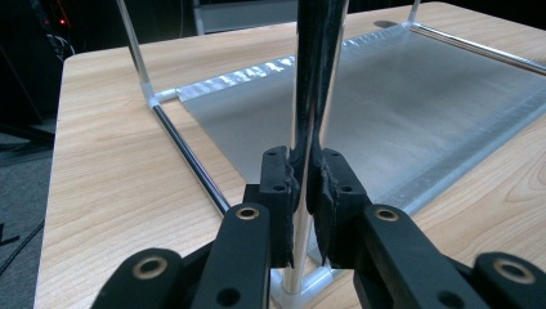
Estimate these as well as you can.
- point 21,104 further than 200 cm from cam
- Nope.
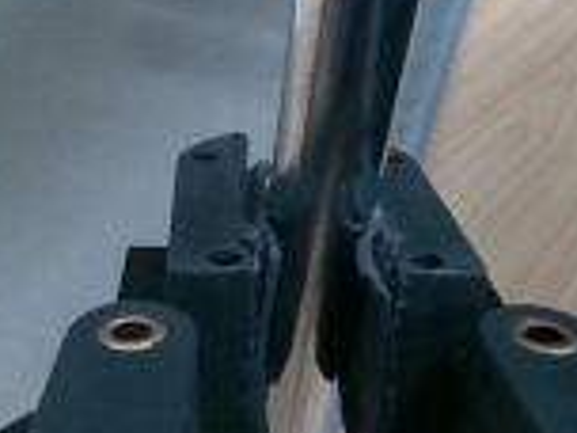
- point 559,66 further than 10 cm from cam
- Yep.
